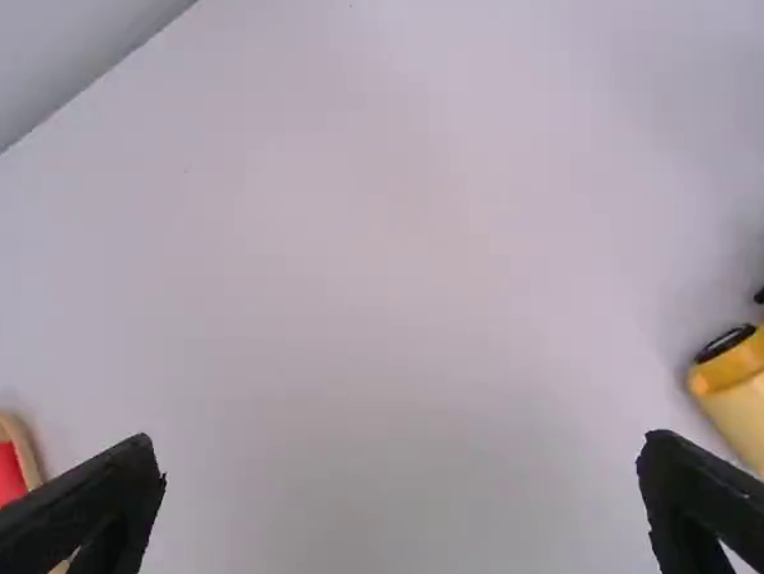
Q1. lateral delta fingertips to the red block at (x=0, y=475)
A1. left 22.0 cm

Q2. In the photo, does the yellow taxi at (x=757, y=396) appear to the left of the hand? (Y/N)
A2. N

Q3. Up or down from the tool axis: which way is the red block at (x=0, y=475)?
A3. down

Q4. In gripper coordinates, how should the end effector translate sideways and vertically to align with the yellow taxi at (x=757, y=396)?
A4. right 13.6 cm / down 4.9 cm

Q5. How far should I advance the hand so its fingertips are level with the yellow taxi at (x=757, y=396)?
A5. 7.8 cm

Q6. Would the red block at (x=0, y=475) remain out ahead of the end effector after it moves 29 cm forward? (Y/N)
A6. N

